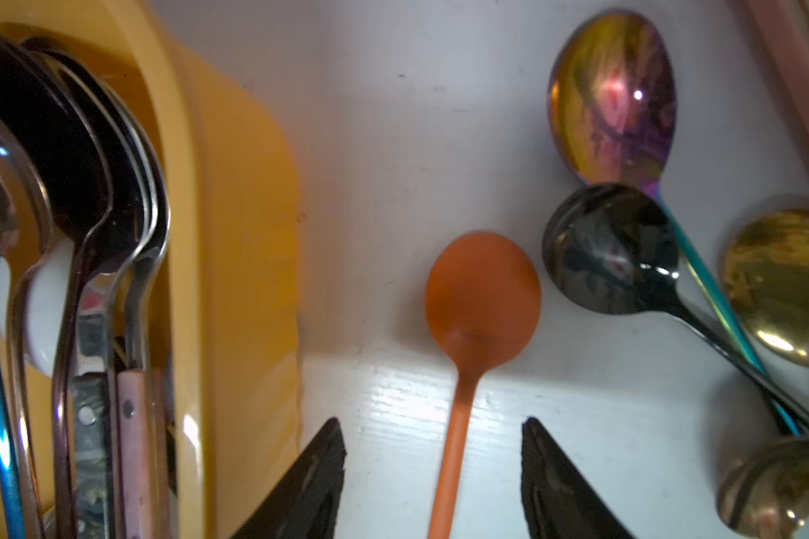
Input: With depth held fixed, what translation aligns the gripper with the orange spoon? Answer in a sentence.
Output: For a straight-on approach to the orange spoon, shift the end effector 0.7 inches to the right and 1.1 inches up.
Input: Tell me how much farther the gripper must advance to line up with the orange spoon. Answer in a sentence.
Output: The forward distance from the fingertips along the gripper's pointing direction to the orange spoon is 1.1 inches.
